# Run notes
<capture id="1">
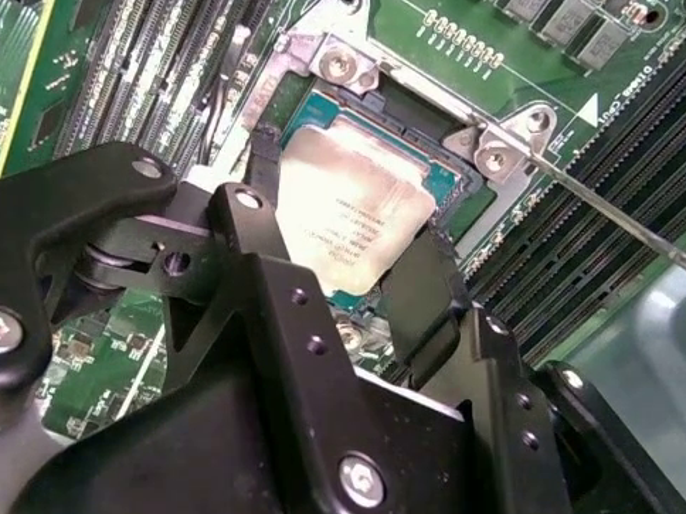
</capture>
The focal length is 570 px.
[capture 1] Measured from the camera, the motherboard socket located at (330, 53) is 5.0 inches away.
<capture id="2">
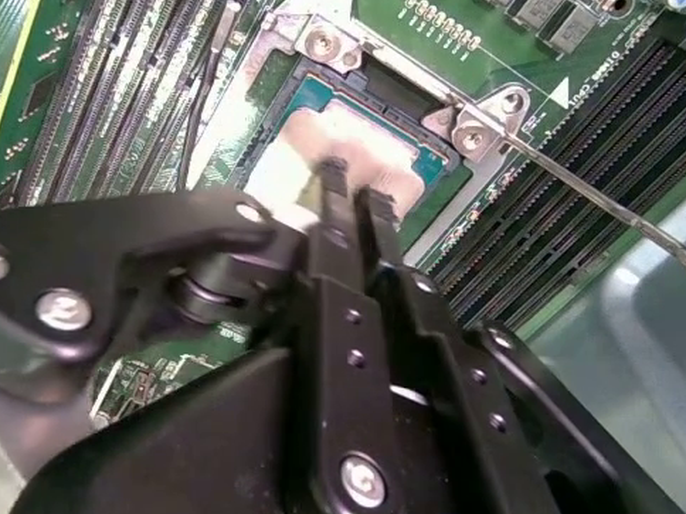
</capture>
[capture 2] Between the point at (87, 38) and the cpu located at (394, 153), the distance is 3.3 inches.
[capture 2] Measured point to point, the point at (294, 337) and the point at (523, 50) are 3.9 inches apart.
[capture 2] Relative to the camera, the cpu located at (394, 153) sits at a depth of 5.9 inches.
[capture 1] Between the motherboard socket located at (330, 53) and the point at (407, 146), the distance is 1.2 inches.
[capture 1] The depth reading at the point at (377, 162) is 5.5 inches.
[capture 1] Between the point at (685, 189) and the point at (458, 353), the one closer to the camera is the point at (458, 353).
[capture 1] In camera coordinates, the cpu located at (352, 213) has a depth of 5.7 inches.
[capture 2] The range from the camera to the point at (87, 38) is 5.3 inches.
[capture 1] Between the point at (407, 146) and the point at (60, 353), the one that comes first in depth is the point at (407, 146).
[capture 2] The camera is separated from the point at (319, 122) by 5.7 inches.
